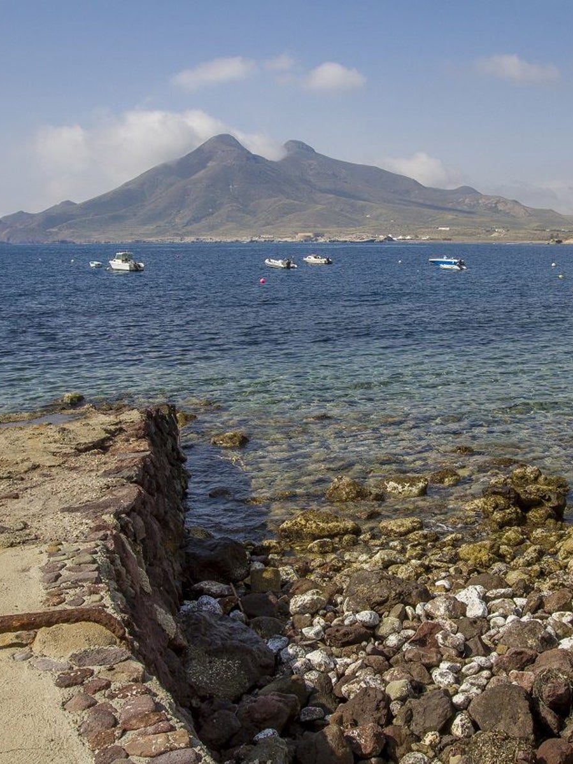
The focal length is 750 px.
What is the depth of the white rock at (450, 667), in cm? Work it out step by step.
Edge pixels: (440, 663), (460, 669)
True span ≈ 36.4 cm
Apparent span = sqrt((460 - 440)^2 + (669 - 663)^2) = 21 px
Depth = focal length * true span / apparent span = 750 * 36.4 / 21 = 1300.0 cm
